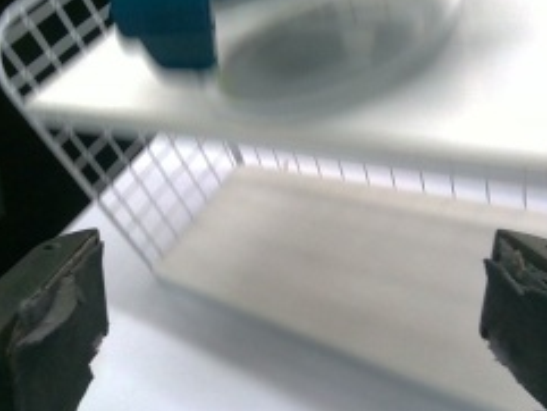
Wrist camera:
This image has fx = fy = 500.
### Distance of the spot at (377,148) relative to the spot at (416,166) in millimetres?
15 mm.

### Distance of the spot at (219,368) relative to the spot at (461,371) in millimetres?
176 mm.

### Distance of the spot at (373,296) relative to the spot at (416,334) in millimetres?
44 mm.

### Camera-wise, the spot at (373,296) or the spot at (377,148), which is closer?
The spot at (377,148).

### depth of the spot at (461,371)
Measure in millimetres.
300 mm.

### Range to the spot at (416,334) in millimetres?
327 mm.

